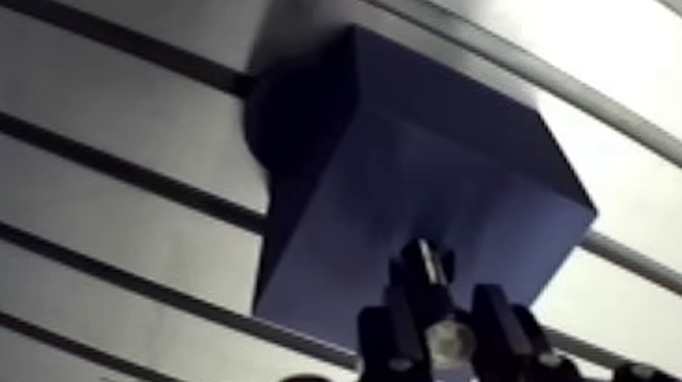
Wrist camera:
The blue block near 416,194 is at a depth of 0.19 metres.
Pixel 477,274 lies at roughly 0.20 metres from the camera.
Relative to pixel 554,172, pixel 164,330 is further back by 0.10 metres.
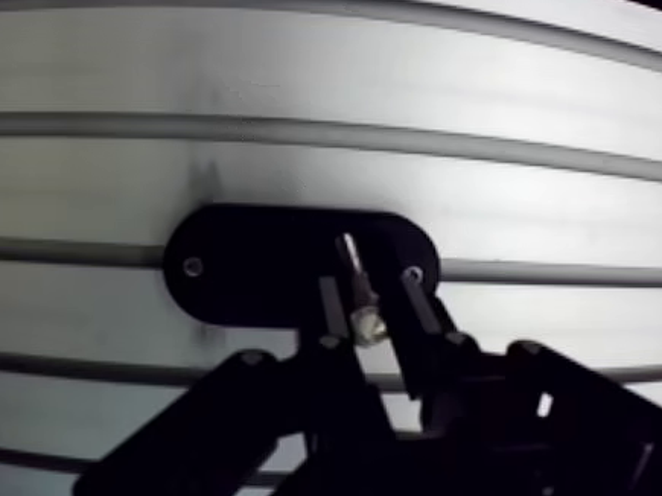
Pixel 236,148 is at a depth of 0.21 metres.
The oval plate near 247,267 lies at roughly 0.21 metres from the camera.
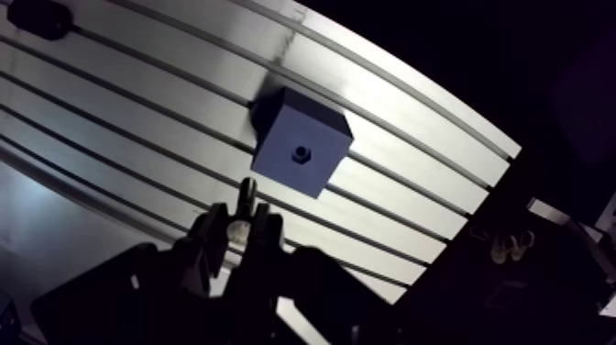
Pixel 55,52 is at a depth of 0.33 metres.
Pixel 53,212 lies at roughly 0.43 metres from the camera.
